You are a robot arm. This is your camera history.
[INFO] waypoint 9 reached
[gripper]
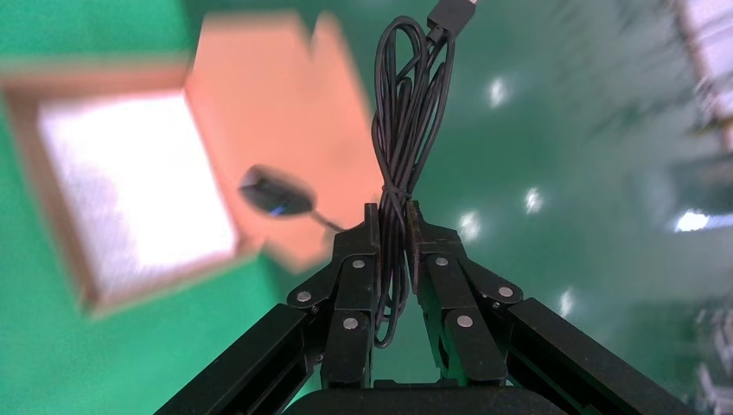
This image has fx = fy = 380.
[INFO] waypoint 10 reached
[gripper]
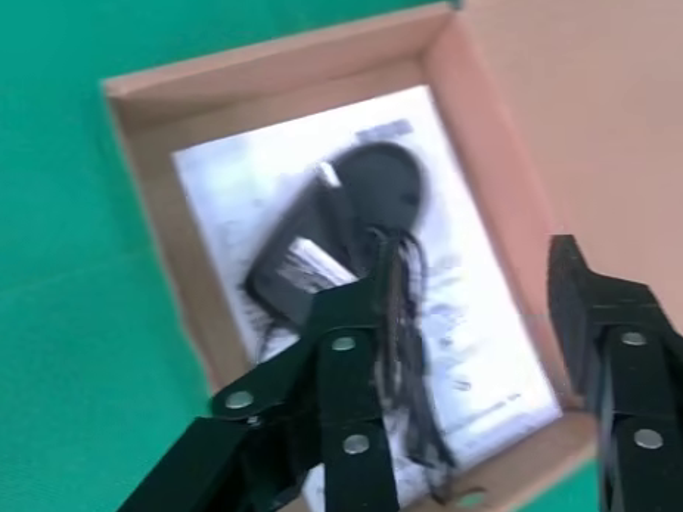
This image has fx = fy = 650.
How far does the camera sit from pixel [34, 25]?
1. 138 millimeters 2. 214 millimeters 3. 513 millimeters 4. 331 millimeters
4. 331 millimeters
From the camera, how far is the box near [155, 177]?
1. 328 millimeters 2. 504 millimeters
1. 328 millimeters
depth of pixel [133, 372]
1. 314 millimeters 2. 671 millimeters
1. 314 millimeters
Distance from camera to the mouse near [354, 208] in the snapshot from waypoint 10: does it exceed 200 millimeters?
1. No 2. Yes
2. Yes
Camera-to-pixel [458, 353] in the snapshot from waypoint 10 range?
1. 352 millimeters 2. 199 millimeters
1. 352 millimeters
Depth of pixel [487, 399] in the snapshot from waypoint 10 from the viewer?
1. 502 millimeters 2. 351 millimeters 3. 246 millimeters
2. 351 millimeters
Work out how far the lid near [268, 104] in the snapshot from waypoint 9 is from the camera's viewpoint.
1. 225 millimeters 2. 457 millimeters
2. 457 millimeters
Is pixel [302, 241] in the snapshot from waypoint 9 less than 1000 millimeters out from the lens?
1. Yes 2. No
1. Yes
